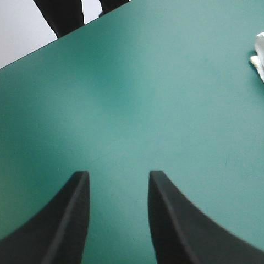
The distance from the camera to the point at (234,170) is nineteen inches.
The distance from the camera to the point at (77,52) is twenty-five inches.
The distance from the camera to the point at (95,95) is twenty-three inches.
